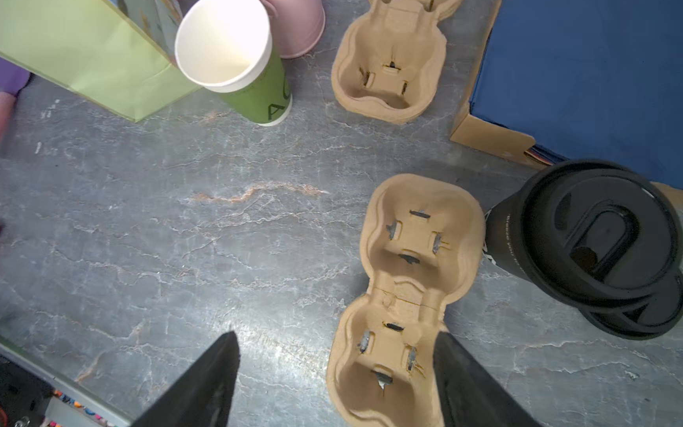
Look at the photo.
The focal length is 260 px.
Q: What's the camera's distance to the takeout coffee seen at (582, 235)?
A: Looks like 0.162 m.
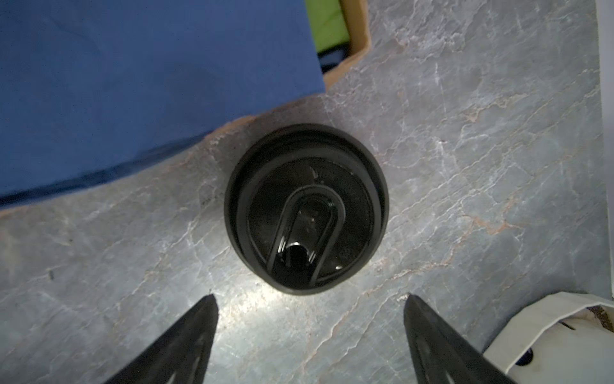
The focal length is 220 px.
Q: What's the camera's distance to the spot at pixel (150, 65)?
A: Looks like 0.071 m.
